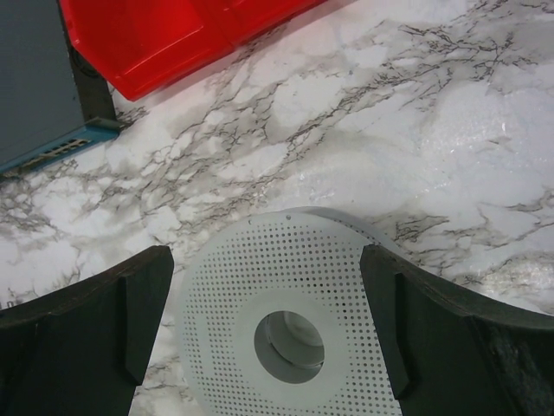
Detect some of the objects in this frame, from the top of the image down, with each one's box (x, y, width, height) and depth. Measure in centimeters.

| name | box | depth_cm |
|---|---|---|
| red plastic bin | [61, 0, 173, 100] | 34.3 |
| dark gray box | [0, 0, 121, 178] | 35.3 |
| gray perforated plastic spool | [177, 208, 225, 208] | 23.7 |

